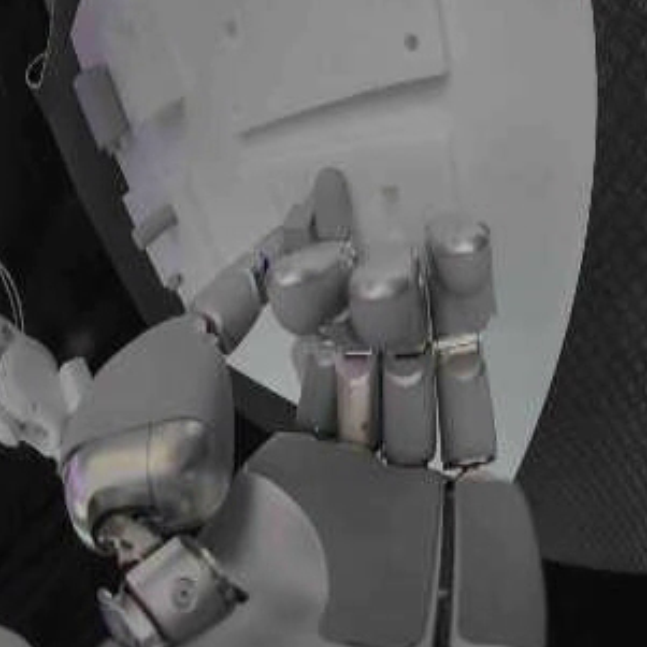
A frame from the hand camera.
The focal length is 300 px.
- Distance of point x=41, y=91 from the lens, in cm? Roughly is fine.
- Looks like 29 centimeters.
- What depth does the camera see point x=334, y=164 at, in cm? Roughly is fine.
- I'd say 12 centimeters.
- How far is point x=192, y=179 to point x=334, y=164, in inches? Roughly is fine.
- That's roughly 5 inches.
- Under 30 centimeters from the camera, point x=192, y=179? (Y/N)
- Y
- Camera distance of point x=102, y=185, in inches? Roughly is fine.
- Depth: 13 inches.
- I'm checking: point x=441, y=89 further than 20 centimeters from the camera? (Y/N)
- N
